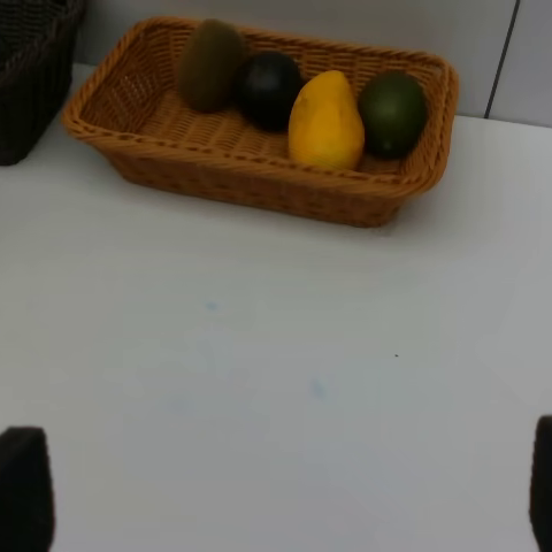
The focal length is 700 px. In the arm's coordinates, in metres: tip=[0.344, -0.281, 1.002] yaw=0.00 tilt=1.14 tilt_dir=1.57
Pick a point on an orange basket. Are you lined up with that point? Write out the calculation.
Orange basket: at (248, 185)
Where the gripper would land if lowered vertically: below the picture
Offset right in the picture: about -0.008 m
Offset up in the picture: about 0.368 m
Picture right, in the arm's axes = (cos(yaw), sin(yaw)) = (cos(0.00), sin(0.00)) = (1.000, 0.000)
Picture up, in the arm's axes = (-sin(yaw), cos(yaw)) = (0.000, 1.000)
Move = offset right * picture right + offset up * picture up = -0.008 * (1.000, 0.000) + 0.368 * (0.000, 1.000) = (-0.008, 0.368) m
New position = tip + move = (0.344, -0.281) + (-0.008, 0.368) = (0.336, 0.087) m
Length of the move = sqrt((-0.008)^2 + 0.368^2) = 0.368 m
Lined up (within 0.02 m)? 0.368 >= 0.02, so no
